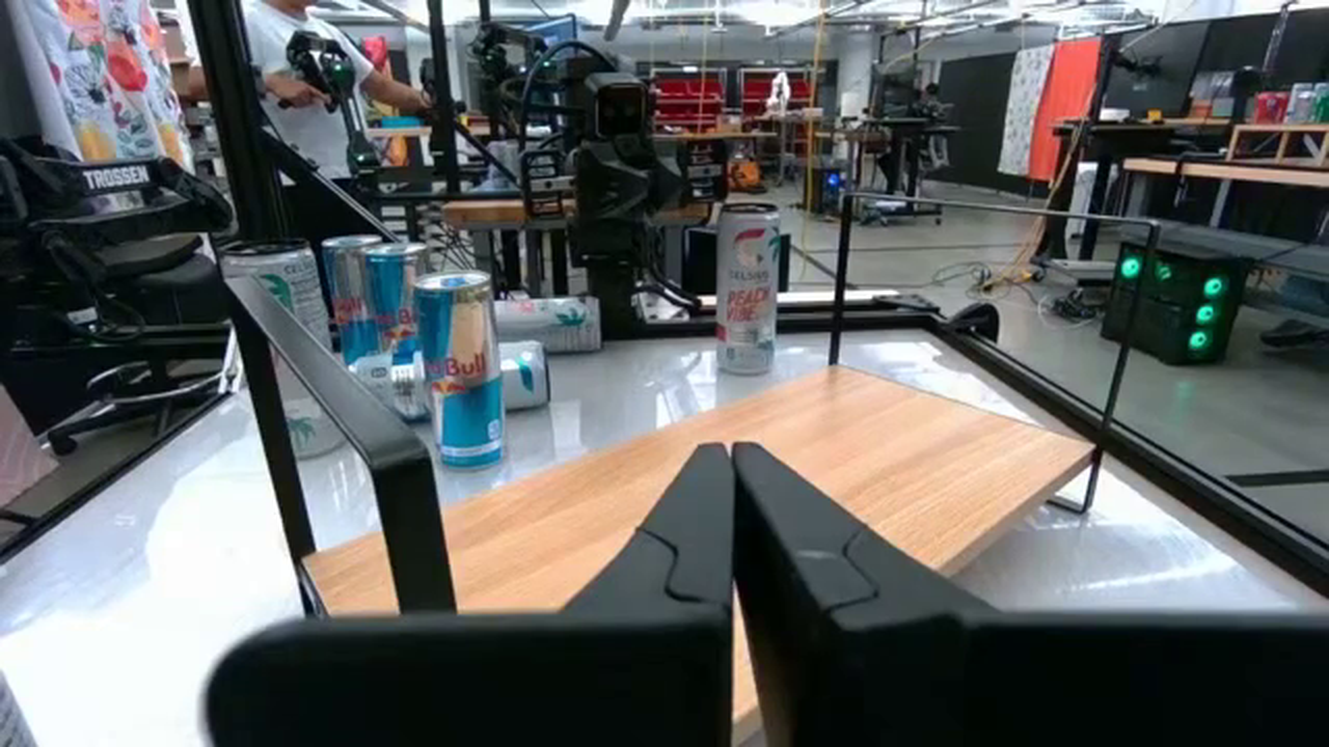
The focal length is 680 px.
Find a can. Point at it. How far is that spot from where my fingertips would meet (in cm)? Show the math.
Where the fingertips would meet: at (728, 493), depth ~ 10.9 cm
Can: at (750, 218), depth ~ 61.1 cm
Ahead = object depth - fingertip depth = 61.1 - 10.9 = 50.2 cm
Right of the fingertips ~ 6.9 cm
Down from the fingertips ~ -16.0 cm
Distance = sqrt(ahead**2 + right**2 + down**2) = sqrt(50.2**2 + 6.9**2 + (-16.0)**2) = 53.1 cm
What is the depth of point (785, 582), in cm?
7.8
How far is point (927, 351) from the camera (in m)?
0.705
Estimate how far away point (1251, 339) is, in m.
3.168
